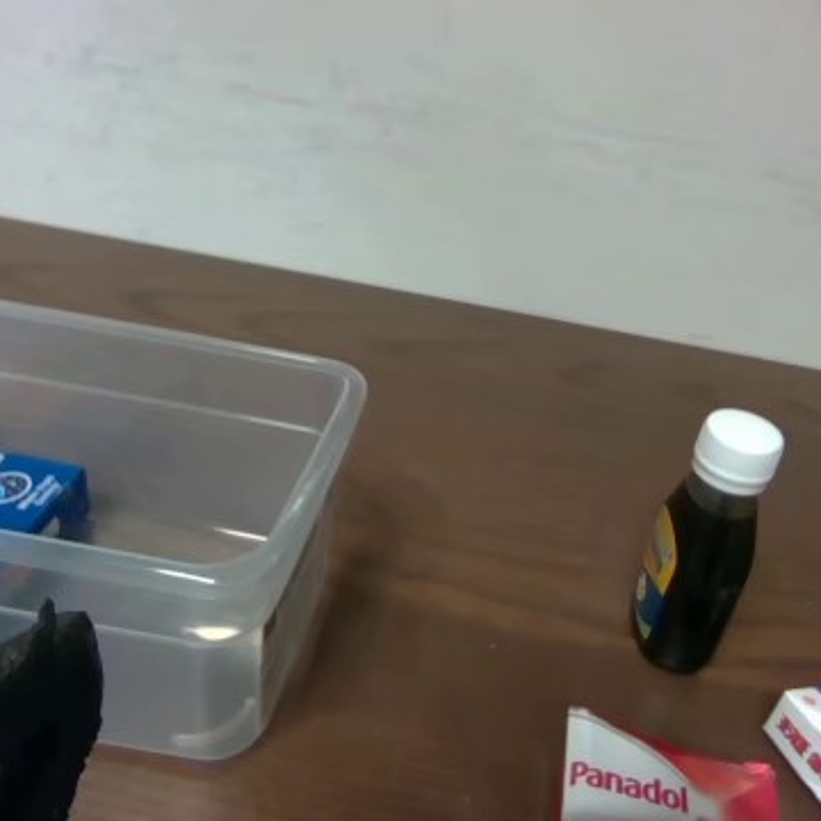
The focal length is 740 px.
**Is the red Panadol packet @ (635, 778) less or more of a hazard to an arm working on the right side of the view than to one on the left? Answer in JSON.**
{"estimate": "more"}

**For a narrow frame that holds only half the photo, left or right, which half should go in so the bottle @ (701, 550) is excluded? Answer in JSON.**
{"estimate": "left"}

**To retreat from the white cap @ (740, 443), should a gripper at the image's centre head left or right in the picture? Answer in JSON.**
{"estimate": "left"}

**Compared with the spot now at the image centre, does the red Panadol packet @ (635, 778) slip out of the picture earlier or later when the camera turns right? Answer in JSON.**
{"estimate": "later"}

**A graduated filter darkens the photo progressively toward its bottom edge. Which of the red Panadol packet @ (635, 778) or the bottle @ (701, 550) gets darkened more? Answer in JSON.**
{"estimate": "the red Panadol packet"}

**Of the two upright gridlines in a rule-of-thirds overlay, which one, right or left, is closer to the bottle @ (701, 550)? Answer in JSON.**
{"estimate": "right"}

